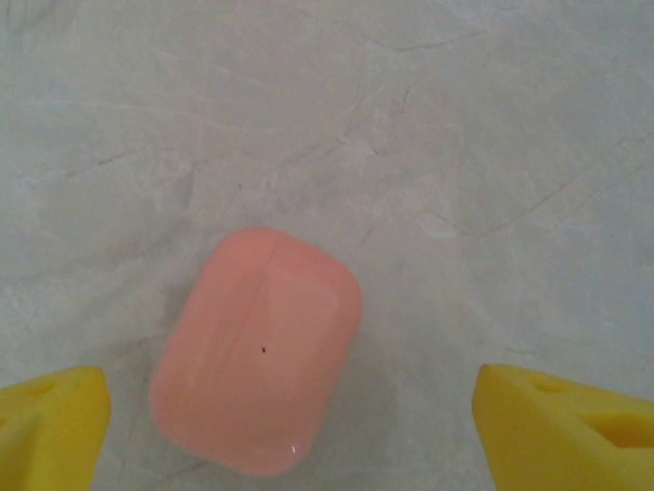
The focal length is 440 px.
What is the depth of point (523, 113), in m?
0.154
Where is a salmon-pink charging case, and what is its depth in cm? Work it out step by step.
Position in the image: (247, 373)
Opposite edges: (211, 460), (304, 244)
Size in pixels = √((304 − 211)² + (460 − 244)²) = 235 px
True size ≈ 5.7 cm
Distance from the camera = focal length × true size ÷ size in pixels = 440 × 5.7 ÷ 235 = 10.7 cm
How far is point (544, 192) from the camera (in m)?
0.149
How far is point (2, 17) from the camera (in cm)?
13.2
